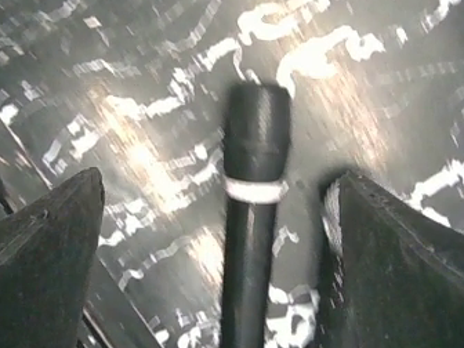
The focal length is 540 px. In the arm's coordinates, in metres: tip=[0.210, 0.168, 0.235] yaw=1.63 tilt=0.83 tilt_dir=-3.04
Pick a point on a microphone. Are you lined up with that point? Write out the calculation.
Microphone: pixel (258, 113)
Going straight down, the gripper lands at: (234, 133)
Offset right in the picture ~ 0.015 m
Offset up in the picture ~ 0.012 m
Picture right, in the arm's axes = (cos(yaw), sin(yaw)) = (cos(1.63), sin(1.63)) = (-0.059, 0.998)
Picture up, in the arm's axes = (-sin(yaw), cos(yaw)) = (-0.998, -0.059)
Move = offset right * picture right + offset up * picture up = 0.015 * (-0.059, 0.998) + 0.012 * (-0.998, -0.059) = (-0.013, 0.014) m
Goal = tip + move = (0.210, 0.168) + (-0.013, 0.014) = (0.197, 0.182) m
Length of the move = sqrt((-0.013)**2 + 0.014**2) = 0.019 m
Lined up (within 0.02 m)? 0.019 < 0.02, so yes
